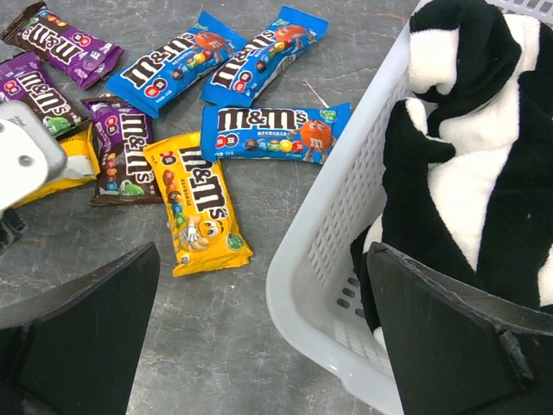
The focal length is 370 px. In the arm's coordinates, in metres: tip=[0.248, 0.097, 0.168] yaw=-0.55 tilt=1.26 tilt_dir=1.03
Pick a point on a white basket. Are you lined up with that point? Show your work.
White basket: at (342, 345)
Going straight down, the gripper lands at: (267, 278)
Gap right in the image ≈ 0.038 m
Gap up in the image ≈ -0.034 m
Image right, in the arm's axes = (cos(yaw), sin(yaw)) = (cos(-0.55), sin(-0.55)) = (0.853, -0.523)
Image up, in the arm's axes = (-sin(yaw), cos(yaw)) = (0.523, 0.853)
Move = gap right × image right + gap up × image up = 0.038 × (0.853, -0.523) + (-0.034) × (0.523, 0.853) = (0.015, -0.049) m
Target = tip + move = (0.248, 0.097) + (0.015, -0.049) = (0.263, 0.048) m
Distance to move = √(0.015² + (-0.049)²) = 0.051 m
Lined up (within 0.02 m)? 0.051 ≥ 0.02, so no
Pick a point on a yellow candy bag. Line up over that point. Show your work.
Yellow candy bag: at (210, 245)
Going straight down, the gripper lands at: (267, 278)
Gap right in the image ≈ -0.048 m
Gap up in the image ≈ 0.041 m
Image right, in the arm's axes = (cos(yaw), sin(yaw)) = (cos(-0.55), sin(-0.55)) = (0.853, -0.523)
Image up, in the arm's axes = (-sin(yaw), cos(yaw)) = (0.523, 0.853)
Move = gap right × image right + gap up × image up = -0.048 × (0.853, -0.523) + 0.041 × (0.523, 0.853) = (-0.020, 0.060) m
Target = tip + move = (0.248, 0.097) + (-0.020, 0.060) = (0.228, 0.157) m
Distance to move = √((-0.020)² + 0.060²) = 0.063 m
Lined up to begin with (within 0.02 m)? 0.063 ≥ 0.02, so no
